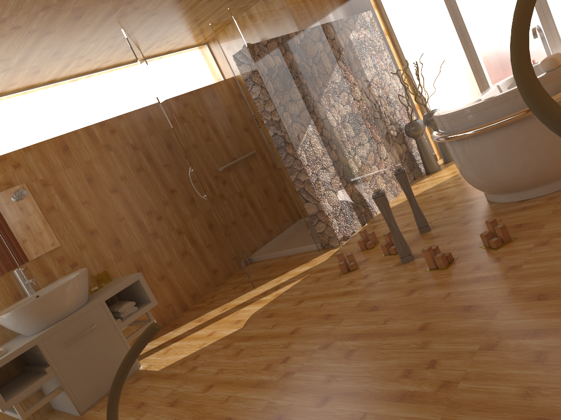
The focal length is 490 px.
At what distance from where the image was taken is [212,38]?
5126 mm

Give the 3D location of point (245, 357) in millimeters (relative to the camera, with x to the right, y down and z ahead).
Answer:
(-194, 828, 2716)

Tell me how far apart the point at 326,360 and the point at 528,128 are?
1.72 meters

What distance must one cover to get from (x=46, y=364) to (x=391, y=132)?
350 cm

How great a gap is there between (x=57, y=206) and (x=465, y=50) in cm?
393

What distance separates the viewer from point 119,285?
3357 mm

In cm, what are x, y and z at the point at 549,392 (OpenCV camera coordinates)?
(81, 55, 147)

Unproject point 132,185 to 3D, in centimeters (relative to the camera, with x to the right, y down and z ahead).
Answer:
(-126, -21, 412)

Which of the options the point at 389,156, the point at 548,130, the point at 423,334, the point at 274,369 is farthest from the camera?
the point at 389,156

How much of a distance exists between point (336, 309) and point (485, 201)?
1369 millimetres

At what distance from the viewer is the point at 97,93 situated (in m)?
4.24

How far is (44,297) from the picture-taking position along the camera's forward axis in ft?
9.83

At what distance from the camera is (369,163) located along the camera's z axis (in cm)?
436

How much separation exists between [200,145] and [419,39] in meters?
2.48

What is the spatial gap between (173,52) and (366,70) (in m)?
1.93

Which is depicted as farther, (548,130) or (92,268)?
(92,268)

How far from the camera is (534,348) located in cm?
169

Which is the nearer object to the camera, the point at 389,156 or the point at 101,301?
the point at 101,301

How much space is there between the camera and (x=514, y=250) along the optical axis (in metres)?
2.45

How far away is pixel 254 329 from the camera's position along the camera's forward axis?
306 cm

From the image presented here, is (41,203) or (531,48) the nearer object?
(41,203)

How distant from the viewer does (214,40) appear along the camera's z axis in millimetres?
5125

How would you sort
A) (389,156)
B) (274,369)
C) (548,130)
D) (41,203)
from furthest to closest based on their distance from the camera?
(389,156) → (41,203) → (548,130) → (274,369)
